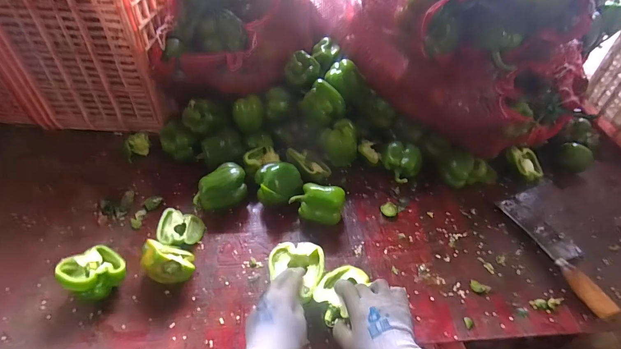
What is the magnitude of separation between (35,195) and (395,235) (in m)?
0.716

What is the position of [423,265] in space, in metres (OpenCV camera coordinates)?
(0.199, 0.161, 0.578)

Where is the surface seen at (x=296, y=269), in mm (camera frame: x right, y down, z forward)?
(-21, 141, 485)

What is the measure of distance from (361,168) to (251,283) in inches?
14.49

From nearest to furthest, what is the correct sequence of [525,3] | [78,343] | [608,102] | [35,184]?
[78,343] → [525,3] → [35,184] → [608,102]

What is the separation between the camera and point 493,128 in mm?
618

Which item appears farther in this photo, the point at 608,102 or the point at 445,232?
the point at 608,102

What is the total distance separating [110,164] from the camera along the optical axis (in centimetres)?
73.0

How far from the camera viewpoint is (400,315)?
0.435m

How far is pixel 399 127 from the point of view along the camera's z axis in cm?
76.8

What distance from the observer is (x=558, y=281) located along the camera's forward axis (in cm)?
56.3

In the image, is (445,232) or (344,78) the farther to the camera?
(344,78)

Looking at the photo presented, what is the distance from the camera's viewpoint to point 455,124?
0.621 meters

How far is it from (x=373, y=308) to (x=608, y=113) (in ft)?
2.850

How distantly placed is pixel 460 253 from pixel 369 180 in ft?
0.760

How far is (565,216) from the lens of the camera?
0.666 m

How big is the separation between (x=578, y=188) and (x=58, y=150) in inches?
46.25

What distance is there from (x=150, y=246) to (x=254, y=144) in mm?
312

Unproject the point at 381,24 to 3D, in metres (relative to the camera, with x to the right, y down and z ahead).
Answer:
(0.139, -0.294, 0.644)

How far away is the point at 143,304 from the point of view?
496 mm

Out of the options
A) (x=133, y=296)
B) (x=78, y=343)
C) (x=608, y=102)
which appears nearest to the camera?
(x=78, y=343)

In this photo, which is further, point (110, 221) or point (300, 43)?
point (300, 43)

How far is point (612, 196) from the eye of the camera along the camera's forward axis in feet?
2.314
